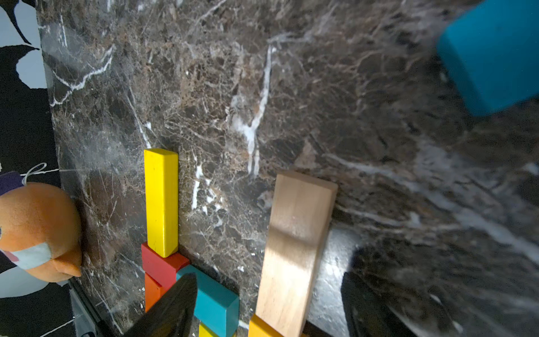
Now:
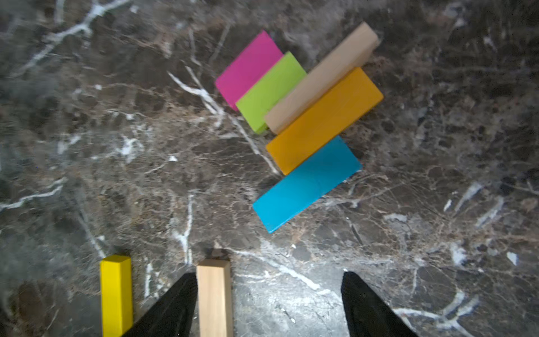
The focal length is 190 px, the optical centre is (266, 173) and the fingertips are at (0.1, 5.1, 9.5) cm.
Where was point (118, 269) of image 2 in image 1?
[161, 163]
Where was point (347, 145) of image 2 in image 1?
out of view
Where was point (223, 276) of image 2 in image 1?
[327, 201]
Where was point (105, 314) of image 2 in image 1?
[149, 217]
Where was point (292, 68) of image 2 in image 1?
out of view
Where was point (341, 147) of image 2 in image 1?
out of view
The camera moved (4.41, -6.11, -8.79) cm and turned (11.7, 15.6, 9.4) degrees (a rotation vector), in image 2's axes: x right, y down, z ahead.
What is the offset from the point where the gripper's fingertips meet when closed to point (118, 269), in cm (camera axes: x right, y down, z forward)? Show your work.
Match in image 1: (161, 163)
Lens distortion: small
With the camera's turn undone = (161, 163) rotated by (-11.7, -15.6, -9.4) degrees = (79, 231)
Shift in x = 79 - 118 = -39 px
Pixels from centre = 79 - 266 = -187 px
Depth = (focal length * move right - pixels from centre * move ahead) / shift = (190 * 4.41 - (-187) * (-8.79)) / (-39) = (837.9 - 1643.73) / (-39) = -805.83 / (-39) = 20.7 cm
Right of the camera ~ -16.3 cm
Down from the camera ~ 9.7 cm
Offset = (right, down, depth) - fingertips = (-16.3, 9.7, 20.7) - (0.1, 5.1, 9.5) = (-16.4, 4.6, 11.2) cm
Would the fingertips close on that exact spot? no
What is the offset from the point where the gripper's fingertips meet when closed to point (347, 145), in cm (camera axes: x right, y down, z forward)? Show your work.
Match in image 1: out of view, so can't triangulate
Depth by eye ~ 15.9 cm
Right of the camera = (x - centre x) * depth / focal length = (347 - 266) * 15.9 / 190 = 6.8 cm
Down from the camera = (y - centre y) * depth / focal length = (145 - 173) * 15.9 / 190 = -2.3 cm
Offset = (right, down, depth) - fingertips = (6.8, -2.3, 15.9) - (0.1, 5.1, 9.5) = (6.7, -7.4, 6.4) cm
Would the fingertips close on that exact spot? no
